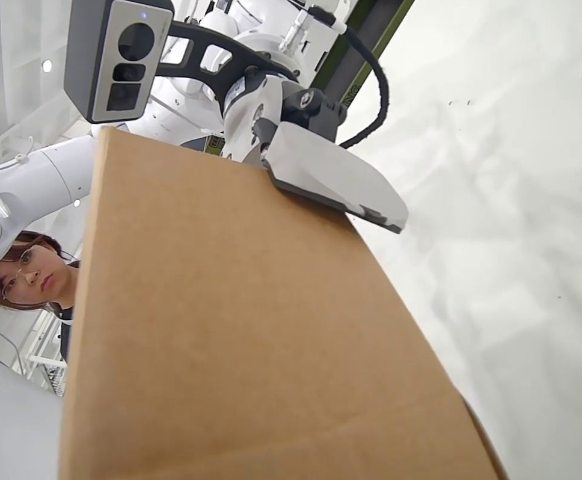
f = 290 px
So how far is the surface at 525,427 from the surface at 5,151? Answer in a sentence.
The surface at 525,427 and the surface at 5,151 are 5968 mm apart.
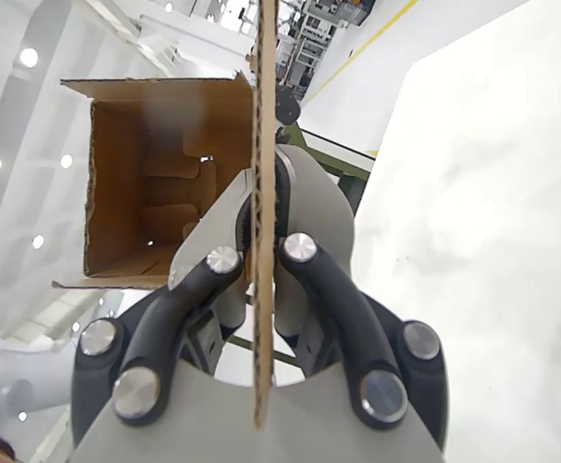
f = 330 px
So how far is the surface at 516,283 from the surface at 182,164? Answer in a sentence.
The surface at 516,283 and the surface at 182,164 are 295 mm apart.
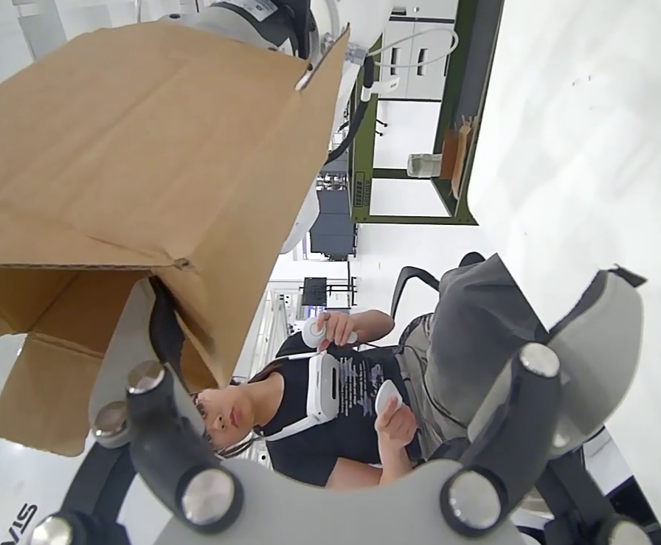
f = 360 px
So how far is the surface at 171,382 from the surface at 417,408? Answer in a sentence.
The surface at 171,382 and the surface at 417,408 are 790 mm apart.
